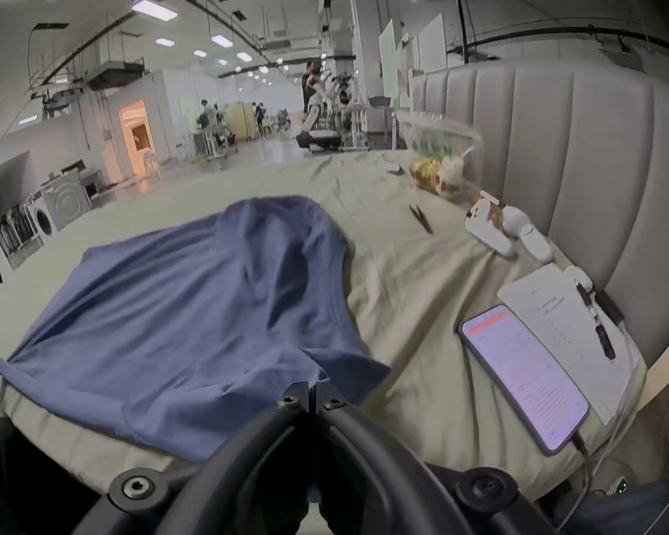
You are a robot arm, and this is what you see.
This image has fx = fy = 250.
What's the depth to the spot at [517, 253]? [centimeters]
34.0 centimeters
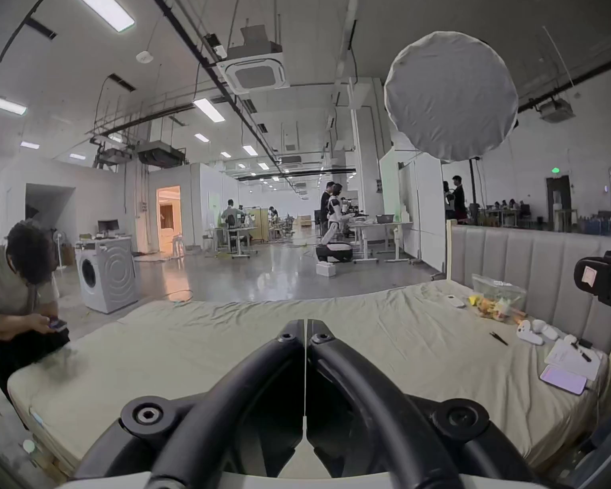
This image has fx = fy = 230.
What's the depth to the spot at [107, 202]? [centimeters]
536.3 centimeters
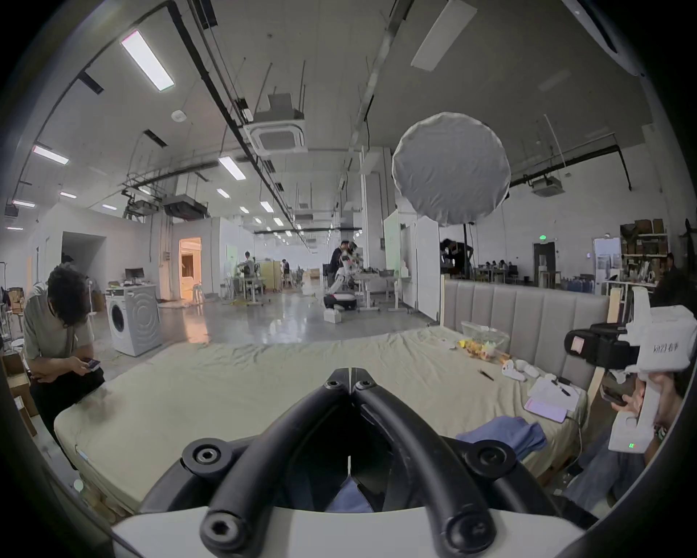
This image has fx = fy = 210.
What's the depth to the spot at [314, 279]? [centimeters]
730.2 centimeters
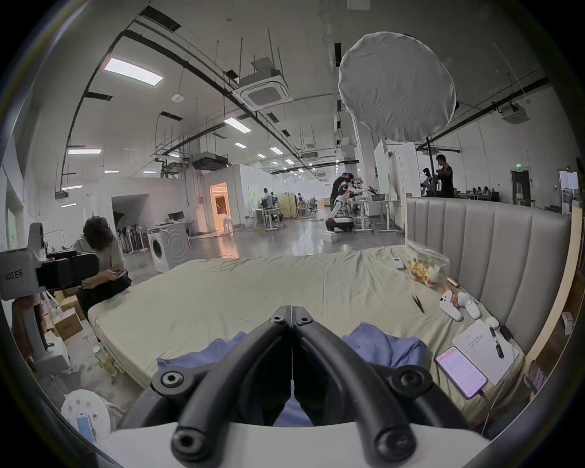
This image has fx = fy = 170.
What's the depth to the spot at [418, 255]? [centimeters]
58.1 centimeters
